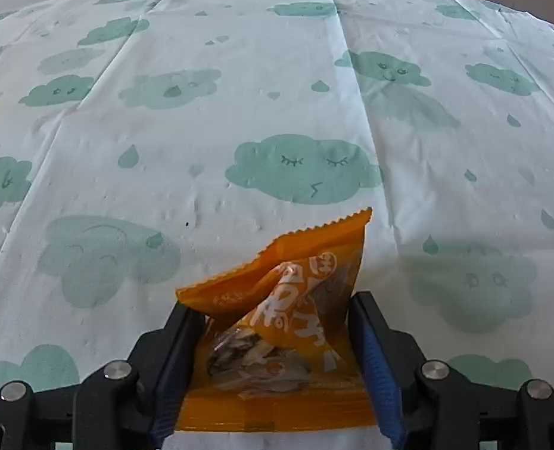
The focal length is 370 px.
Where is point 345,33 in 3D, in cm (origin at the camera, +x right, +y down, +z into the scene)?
(5.6, -15.3, 26.2)

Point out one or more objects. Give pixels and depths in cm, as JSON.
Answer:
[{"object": "orange snack bag", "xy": [286, 328], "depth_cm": 9.5}]

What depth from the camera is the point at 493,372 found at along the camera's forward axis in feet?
0.364

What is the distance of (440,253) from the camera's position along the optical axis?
0.142 meters

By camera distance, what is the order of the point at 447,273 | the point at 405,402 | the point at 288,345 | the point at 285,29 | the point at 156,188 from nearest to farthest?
the point at 405,402 < the point at 288,345 < the point at 447,273 < the point at 156,188 < the point at 285,29

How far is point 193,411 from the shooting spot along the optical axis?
98mm

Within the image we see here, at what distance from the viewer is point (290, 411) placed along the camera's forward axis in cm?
9.9

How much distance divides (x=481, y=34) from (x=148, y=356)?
1.255 feet

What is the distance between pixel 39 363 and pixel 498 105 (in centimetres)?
29.6

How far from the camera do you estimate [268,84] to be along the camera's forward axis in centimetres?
21.3

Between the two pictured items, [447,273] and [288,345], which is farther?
[447,273]

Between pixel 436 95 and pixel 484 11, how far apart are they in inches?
10.37

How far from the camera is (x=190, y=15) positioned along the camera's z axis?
287 millimetres

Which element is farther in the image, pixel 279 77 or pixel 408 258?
pixel 279 77

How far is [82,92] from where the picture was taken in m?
0.215

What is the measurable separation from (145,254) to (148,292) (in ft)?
0.057

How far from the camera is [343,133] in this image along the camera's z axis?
18.5cm

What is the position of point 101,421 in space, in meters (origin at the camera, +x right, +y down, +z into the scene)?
(-0.034, 0.039, 0.059)
